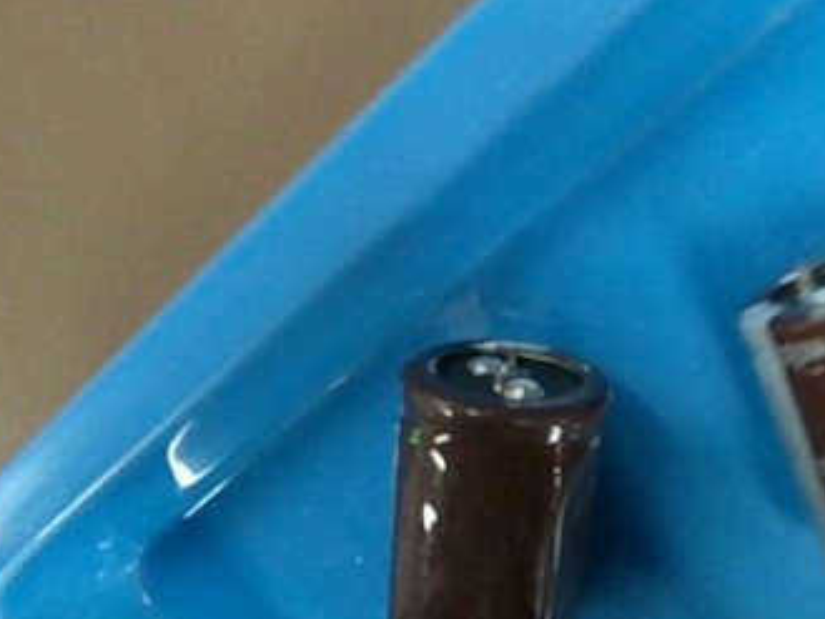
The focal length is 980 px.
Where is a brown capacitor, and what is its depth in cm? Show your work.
Position in the image: (495, 557)
Edge pixels: (392, 552), (562, 568)
Span in pixels = sqrt((562 - 392)^2 + (568 - 552)^2) = 171 px
Actual span ≈ 2.5 cm
Distance = focal length * actual span / span in pixels = 980 * 2.5 / 171 = 14.3 cm
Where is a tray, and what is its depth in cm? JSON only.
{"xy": [226, 434], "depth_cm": 16.2}
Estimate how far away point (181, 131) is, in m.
0.164
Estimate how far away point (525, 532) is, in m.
0.133
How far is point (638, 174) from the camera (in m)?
0.145
